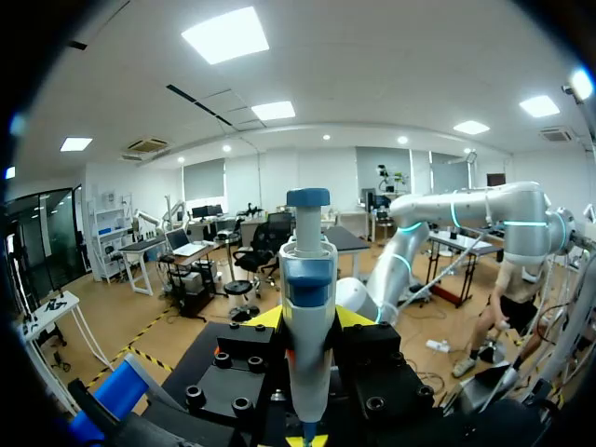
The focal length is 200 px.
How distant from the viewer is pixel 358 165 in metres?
4.967

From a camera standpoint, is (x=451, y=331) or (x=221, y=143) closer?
(x=451, y=331)

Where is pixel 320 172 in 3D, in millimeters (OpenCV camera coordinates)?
(338, -1573, 4990)

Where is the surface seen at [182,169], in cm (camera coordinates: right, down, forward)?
(-400.6, -201.5, 515.2)

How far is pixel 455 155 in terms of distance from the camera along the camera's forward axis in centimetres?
467.6

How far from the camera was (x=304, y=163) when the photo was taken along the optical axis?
4946 mm

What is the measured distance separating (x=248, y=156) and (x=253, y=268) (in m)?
4.003

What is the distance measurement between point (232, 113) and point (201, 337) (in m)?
2.998

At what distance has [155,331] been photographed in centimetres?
148.3

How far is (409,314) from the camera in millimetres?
1806

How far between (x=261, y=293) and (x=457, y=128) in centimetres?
457.1

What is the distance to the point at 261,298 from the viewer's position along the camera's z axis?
2.330 meters

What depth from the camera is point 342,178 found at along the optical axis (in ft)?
16.489

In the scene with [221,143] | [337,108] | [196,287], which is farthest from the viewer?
[221,143]

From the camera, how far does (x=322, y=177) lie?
501.3 centimetres

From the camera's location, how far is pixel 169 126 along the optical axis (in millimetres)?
2250

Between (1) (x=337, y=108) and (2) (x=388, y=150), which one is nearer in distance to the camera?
(1) (x=337, y=108)

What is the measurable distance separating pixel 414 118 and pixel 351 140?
1800 mm

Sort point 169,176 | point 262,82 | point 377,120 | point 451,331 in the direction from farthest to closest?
point 169,176
point 377,120
point 262,82
point 451,331

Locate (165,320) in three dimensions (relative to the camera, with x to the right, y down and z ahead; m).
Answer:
(-1.679, 1.034, 1.713)

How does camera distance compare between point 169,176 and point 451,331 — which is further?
point 169,176

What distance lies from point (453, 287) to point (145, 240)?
495.1cm

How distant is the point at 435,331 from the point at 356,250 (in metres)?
1.161
